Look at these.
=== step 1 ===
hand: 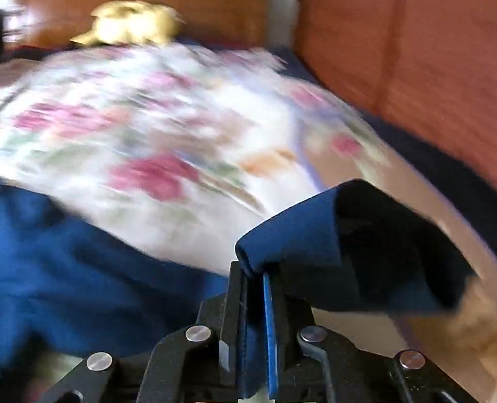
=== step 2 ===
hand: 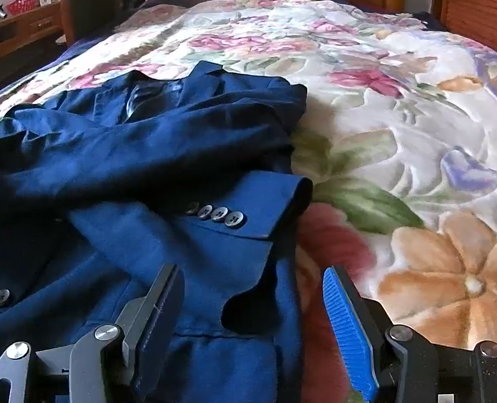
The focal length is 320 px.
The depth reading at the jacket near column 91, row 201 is 23 cm.
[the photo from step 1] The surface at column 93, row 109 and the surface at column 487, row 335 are 88 cm apart.
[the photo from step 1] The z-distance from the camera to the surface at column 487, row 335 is 22 cm.
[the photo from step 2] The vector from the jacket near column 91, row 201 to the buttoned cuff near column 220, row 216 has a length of 11 cm.
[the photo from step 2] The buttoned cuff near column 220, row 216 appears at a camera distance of 22 cm.
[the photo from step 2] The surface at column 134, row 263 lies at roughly 20 cm from the camera.
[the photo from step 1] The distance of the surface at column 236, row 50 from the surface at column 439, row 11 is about 101 cm.
